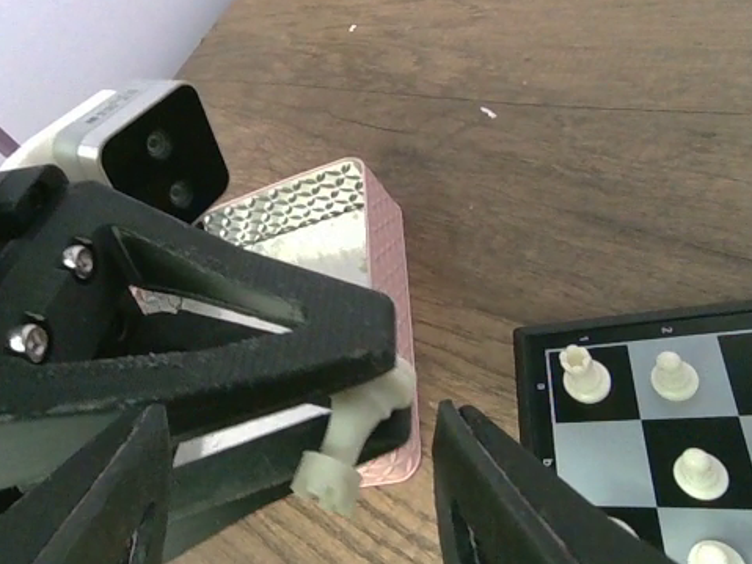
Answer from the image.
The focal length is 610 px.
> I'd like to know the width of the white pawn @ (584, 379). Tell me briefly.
Best guess: 1.7 cm.
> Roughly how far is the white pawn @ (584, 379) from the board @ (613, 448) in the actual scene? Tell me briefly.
Straight line: 2.7 cm.
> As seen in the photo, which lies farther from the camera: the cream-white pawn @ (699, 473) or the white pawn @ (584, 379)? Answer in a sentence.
The white pawn sits farther back.
